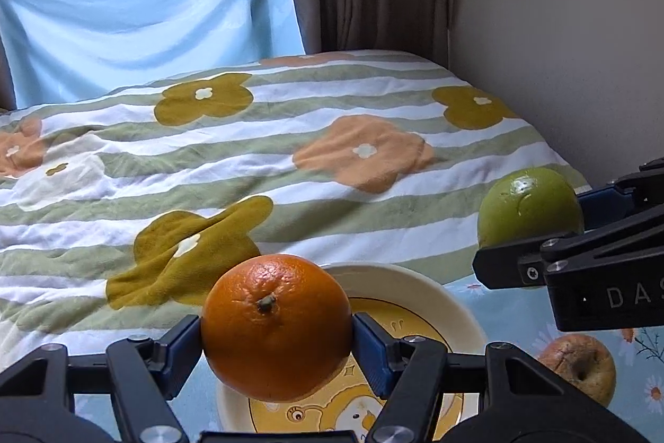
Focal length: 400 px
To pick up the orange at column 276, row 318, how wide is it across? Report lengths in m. 0.053 m
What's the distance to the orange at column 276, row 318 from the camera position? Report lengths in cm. 12.6 cm
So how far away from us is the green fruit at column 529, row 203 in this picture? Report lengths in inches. 5.4 in
